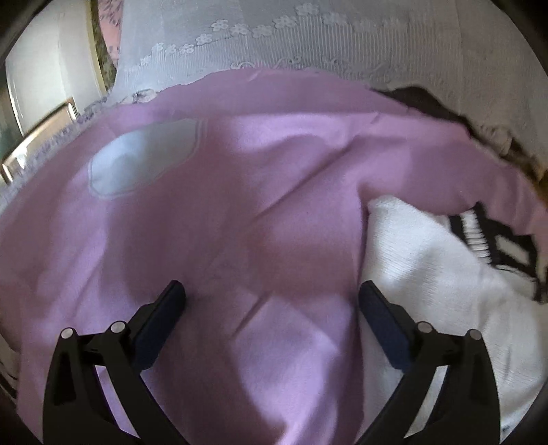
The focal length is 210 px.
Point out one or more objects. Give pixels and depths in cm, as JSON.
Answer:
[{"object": "sweater", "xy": [427, 274], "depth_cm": 10.0}, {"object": "pink cloth", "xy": [239, 205], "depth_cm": 12.8}]

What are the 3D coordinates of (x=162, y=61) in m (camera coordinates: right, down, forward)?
(-0.323, -0.481, 0.413)

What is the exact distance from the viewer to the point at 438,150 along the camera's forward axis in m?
0.195

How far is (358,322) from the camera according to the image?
0.307 ft

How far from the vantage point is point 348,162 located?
0.513 ft

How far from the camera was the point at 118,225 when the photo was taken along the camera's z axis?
132 millimetres

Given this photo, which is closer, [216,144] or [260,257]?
[260,257]

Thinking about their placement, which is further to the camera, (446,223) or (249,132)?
(249,132)

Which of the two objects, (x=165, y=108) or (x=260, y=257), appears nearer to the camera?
(x=260, y=257)

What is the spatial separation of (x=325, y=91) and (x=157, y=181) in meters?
0.247

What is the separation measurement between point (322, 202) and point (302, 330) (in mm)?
77

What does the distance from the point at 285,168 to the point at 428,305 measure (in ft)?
0.430

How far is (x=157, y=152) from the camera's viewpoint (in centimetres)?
18.3

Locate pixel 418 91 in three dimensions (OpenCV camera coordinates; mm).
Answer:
(295, -271, 287)

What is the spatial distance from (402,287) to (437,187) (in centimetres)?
13.7

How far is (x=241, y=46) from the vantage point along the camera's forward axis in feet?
1.205

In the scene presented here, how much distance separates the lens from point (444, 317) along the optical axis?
0.276 ft

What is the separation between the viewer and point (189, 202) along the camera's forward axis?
0.141m
